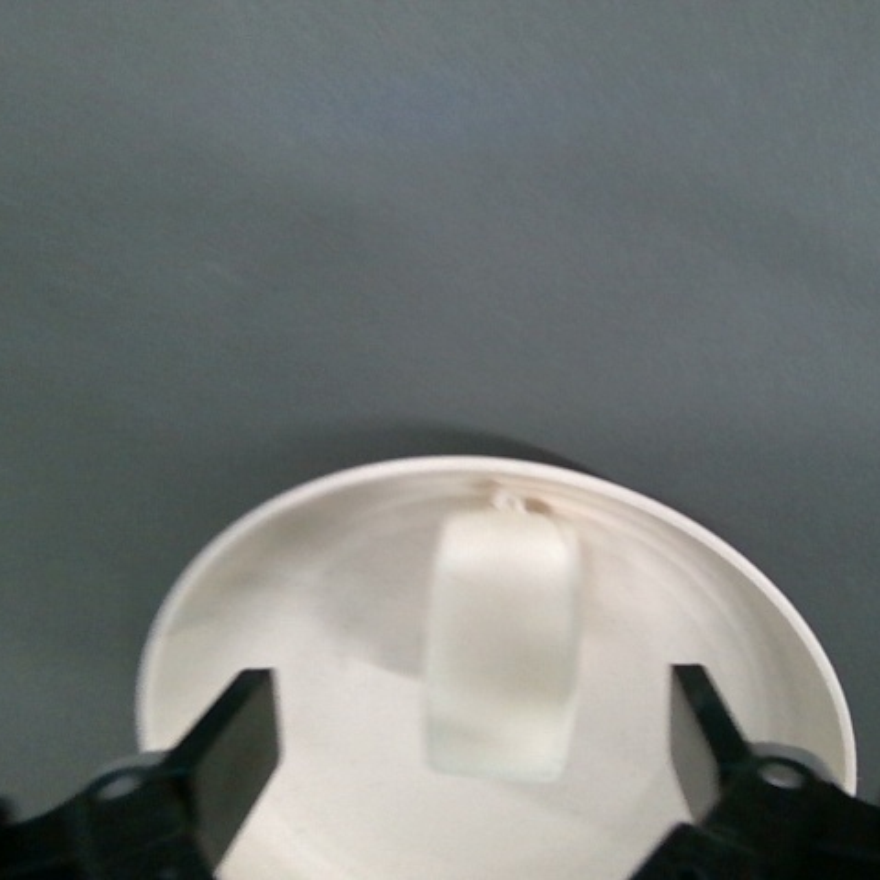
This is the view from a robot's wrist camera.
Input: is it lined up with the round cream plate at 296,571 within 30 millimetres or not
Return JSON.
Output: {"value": false}
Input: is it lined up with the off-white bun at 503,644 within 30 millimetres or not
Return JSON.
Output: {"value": true}
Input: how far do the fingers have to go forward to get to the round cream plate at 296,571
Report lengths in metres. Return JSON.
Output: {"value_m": 0.041}
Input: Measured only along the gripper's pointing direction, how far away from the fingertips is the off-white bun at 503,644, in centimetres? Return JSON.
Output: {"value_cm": 1.8}
